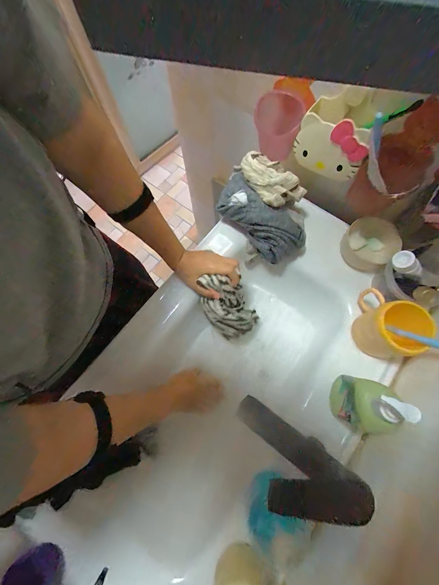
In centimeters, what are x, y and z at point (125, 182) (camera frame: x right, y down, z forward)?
(-14.1, -16.6, 35.5)

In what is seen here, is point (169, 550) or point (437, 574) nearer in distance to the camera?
point (437, 574)

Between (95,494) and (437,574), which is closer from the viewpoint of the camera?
(437,574)

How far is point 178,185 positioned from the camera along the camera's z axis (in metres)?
1.706

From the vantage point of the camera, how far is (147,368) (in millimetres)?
570

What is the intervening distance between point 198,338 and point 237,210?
1.046 ft

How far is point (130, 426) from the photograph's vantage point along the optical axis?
51.5 centimetres

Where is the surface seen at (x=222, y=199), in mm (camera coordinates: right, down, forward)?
(8, -202, 509)

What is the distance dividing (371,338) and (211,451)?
41.2 centimetres

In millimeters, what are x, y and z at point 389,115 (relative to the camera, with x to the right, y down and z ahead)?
(254, -263, 349)

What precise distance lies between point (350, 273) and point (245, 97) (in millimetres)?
440

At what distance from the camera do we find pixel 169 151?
149.7 centimetres

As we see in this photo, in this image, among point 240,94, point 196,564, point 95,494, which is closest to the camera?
point 196,564

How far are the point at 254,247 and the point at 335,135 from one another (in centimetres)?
23.2

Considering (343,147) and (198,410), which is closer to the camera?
(343,147)

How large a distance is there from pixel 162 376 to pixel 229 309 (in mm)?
241

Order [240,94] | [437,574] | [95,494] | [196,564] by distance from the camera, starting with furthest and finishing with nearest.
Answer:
1. [240,94]
2. [95,494]
3. [196,564]
4. [437,574]

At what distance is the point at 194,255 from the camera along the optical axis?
0.475m

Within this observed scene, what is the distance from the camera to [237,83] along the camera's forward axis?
0.508 metres

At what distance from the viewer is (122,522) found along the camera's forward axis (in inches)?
16.75

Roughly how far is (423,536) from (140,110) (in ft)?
6.519

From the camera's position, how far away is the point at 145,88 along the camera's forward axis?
1.330 m

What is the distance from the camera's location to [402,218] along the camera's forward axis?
1.423 ft
